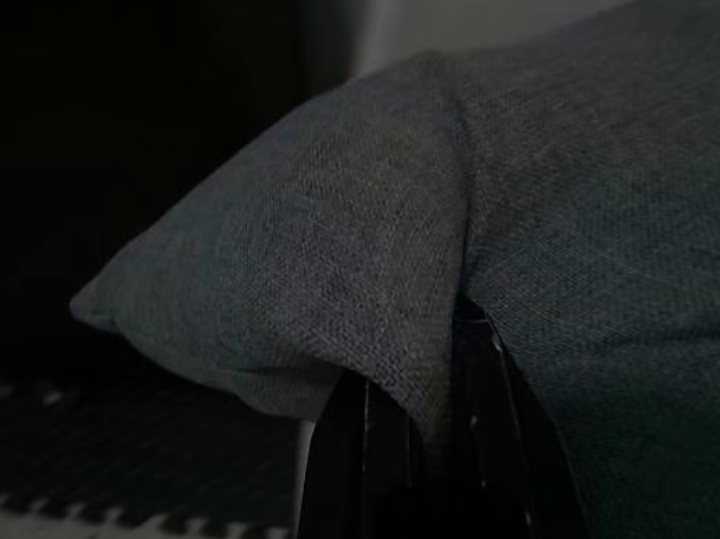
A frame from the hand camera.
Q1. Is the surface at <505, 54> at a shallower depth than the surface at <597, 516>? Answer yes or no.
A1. no

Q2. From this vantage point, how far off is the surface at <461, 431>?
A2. 74 mm, roughly.

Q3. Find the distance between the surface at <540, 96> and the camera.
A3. It's 116 mm away.

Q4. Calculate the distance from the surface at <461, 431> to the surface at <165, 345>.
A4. The distance is about 71 mm.

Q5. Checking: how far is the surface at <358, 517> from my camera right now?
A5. Approximately 65 mm.

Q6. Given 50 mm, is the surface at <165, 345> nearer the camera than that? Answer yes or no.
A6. no

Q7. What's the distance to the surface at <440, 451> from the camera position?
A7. That's 75 mm.

